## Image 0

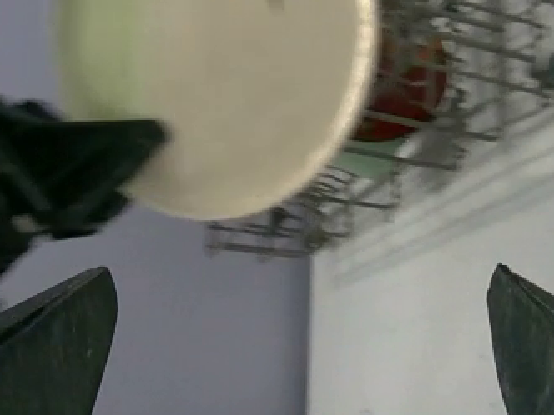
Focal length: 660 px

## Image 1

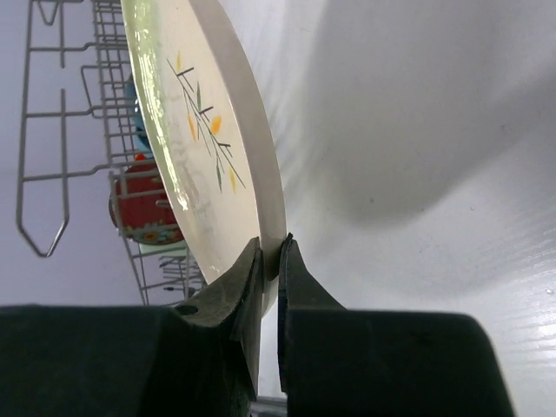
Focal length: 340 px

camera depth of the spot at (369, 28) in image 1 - 21.0 centimeters
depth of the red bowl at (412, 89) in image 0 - 60.4 centimeters
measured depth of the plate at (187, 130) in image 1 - 21.0 centimeters
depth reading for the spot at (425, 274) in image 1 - 20.1 centimeters
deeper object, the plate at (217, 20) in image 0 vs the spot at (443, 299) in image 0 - The spot at (443, 299) in image 0
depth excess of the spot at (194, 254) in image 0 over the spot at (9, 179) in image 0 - 51.8 centimeters
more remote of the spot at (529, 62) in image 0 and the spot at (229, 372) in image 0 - The spot at (229, 372) in image 0
